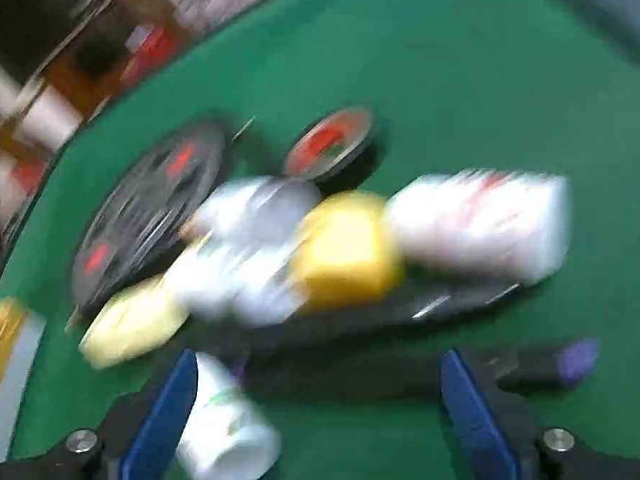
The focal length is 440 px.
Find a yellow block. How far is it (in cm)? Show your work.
Pixel: (348, 253)
Edges: (290, 268), (394, 235)
Size in pixels = sqrt((394 - 290)^2 + (268 - 235)^2) = 109 px
Physical size: about 4.7 cm
Distance from the camera = focal length * physical size / size in pixels = 440 * 4.7 / 109 = 19.0 cm
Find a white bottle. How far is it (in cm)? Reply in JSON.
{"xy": [227, 431], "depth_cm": 16.2}
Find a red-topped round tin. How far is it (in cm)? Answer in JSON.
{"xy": [328, 142], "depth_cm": 26.8}
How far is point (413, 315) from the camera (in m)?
0.167
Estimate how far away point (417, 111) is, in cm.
26.6
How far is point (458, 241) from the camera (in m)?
0.160
